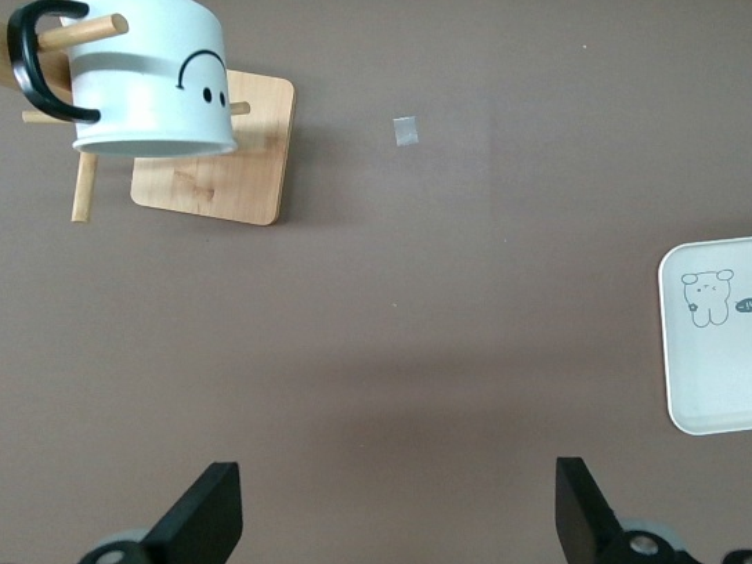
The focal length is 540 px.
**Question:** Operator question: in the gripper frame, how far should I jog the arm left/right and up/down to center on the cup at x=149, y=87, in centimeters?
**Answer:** Left by 15.0 centimeters, up by 15.2 centimeters

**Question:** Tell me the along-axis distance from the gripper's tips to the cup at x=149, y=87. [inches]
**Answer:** 5.8 inches

